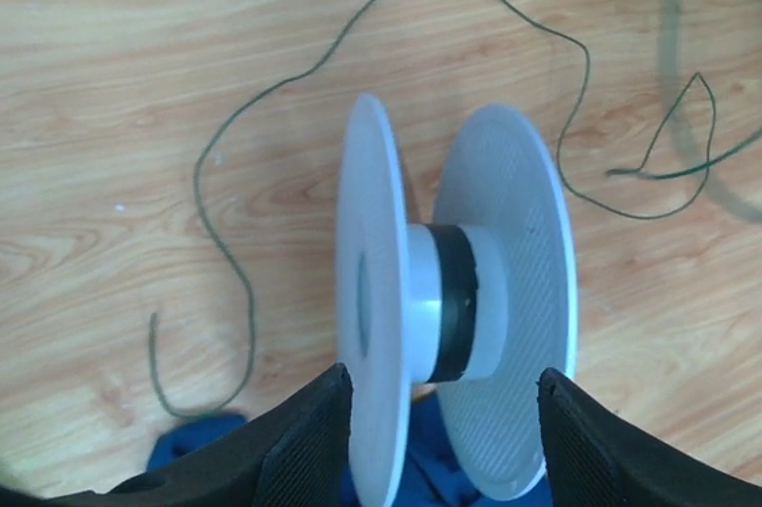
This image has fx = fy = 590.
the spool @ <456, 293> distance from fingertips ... 0.119 metres
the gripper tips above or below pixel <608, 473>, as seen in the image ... above
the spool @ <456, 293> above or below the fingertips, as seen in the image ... above
